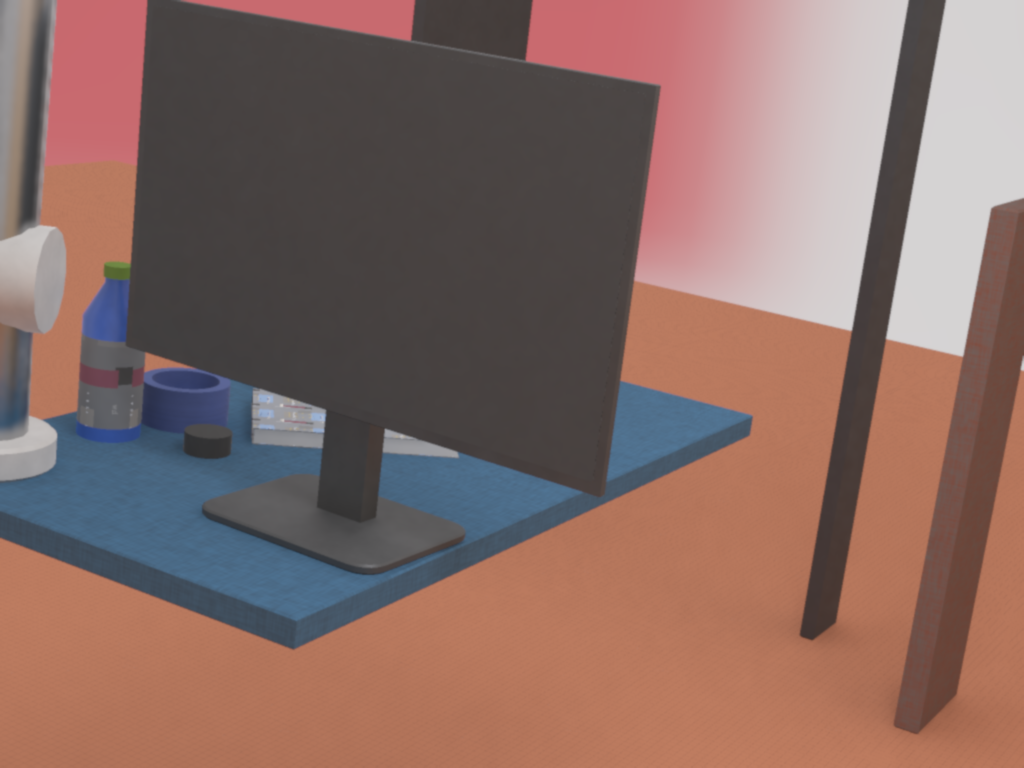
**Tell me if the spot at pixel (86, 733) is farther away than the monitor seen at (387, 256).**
Yes.

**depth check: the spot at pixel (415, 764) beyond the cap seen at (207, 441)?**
Yes.

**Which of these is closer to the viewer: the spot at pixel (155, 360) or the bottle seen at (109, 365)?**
The bottle seen at (109, 365).

